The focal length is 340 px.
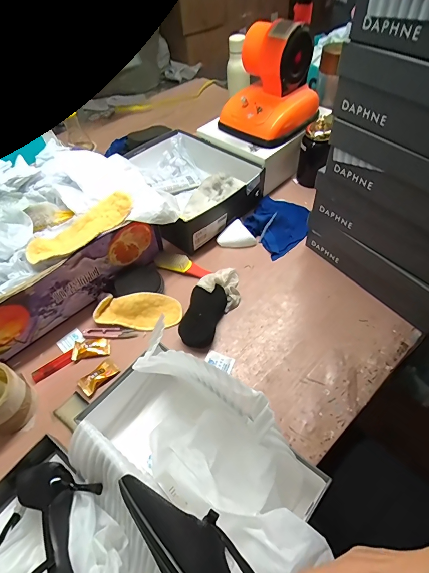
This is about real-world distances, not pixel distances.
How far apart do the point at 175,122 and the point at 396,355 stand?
98.2cm

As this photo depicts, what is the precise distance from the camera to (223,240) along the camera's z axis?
0.745 m

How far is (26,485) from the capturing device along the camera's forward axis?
0.439 meters

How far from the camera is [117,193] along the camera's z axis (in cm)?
62.2

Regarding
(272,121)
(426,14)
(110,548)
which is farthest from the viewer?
(272,121)

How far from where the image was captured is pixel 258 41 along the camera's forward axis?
721 millimetres

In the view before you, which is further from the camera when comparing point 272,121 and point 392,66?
point 272,121

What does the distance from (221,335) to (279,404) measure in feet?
0.517

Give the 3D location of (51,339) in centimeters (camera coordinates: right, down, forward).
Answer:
(-30.9, 10.0, 64.0)

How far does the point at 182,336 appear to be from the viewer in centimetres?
60.4

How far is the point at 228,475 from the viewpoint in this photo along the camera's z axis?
0.430m

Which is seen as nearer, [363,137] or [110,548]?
[110,548]

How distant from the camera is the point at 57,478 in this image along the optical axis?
44.6 centimetres

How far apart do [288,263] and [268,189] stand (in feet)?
0.952

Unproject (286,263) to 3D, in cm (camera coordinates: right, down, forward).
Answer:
(15.1, -4.9, 70.9)

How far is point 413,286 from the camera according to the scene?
21.81 inches

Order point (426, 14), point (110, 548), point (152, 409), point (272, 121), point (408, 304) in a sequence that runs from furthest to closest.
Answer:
point (272, 121) → point (408, 304) → point (152, 409) → point (110, 548) → point (426, 14)

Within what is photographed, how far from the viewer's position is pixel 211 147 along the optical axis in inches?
33.33

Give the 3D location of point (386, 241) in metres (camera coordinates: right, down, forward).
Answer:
(0.282, -0.074, 0.554)

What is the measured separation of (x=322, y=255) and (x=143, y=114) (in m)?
0.816

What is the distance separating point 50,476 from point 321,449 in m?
0.376

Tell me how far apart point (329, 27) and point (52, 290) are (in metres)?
1.104

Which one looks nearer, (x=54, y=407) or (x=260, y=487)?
(x=260, y=487)
